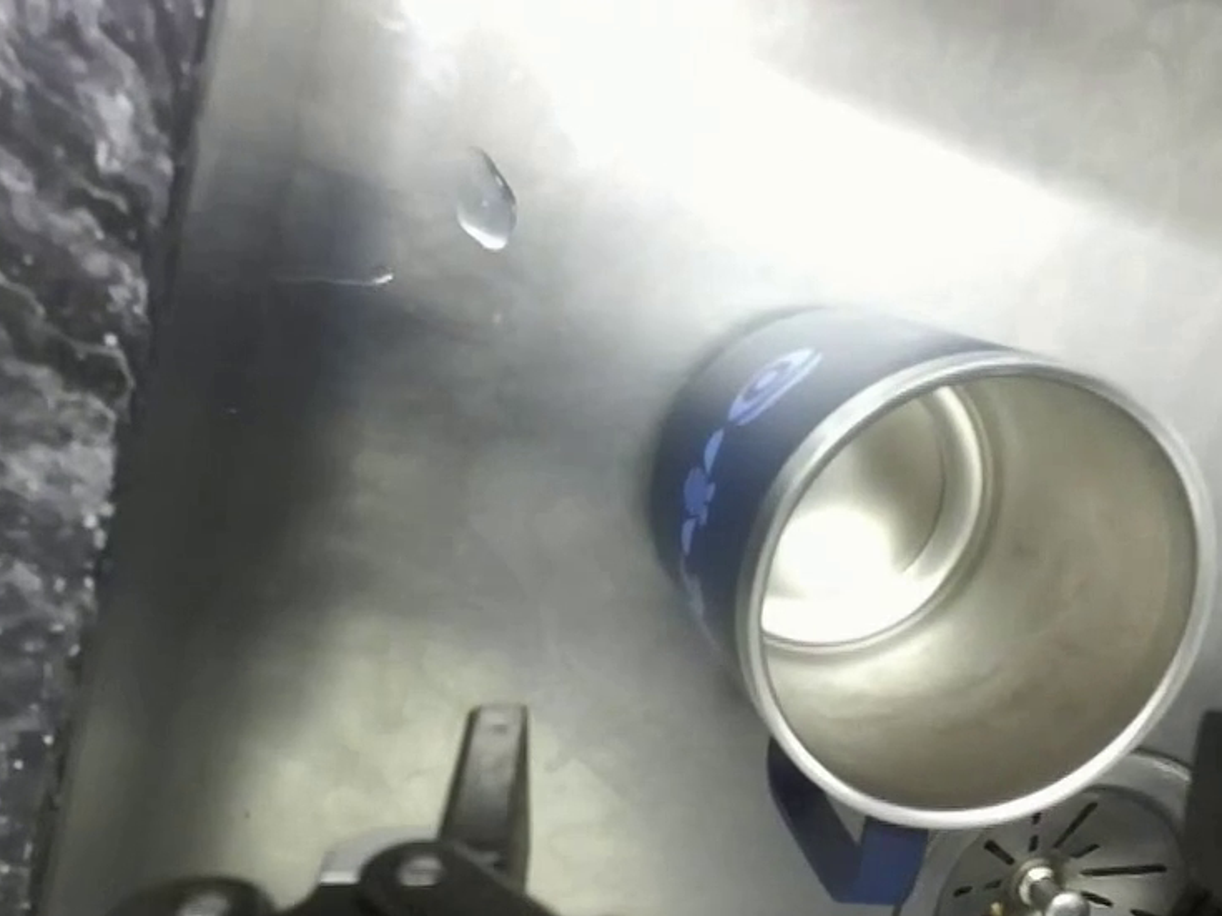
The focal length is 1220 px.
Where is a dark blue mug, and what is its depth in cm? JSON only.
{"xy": [724, 484], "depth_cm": 23.1}
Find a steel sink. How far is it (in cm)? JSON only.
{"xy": [291, 733], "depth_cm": 30.4}
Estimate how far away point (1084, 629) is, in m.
0.250
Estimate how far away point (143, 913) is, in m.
0.106
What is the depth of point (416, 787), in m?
0.314
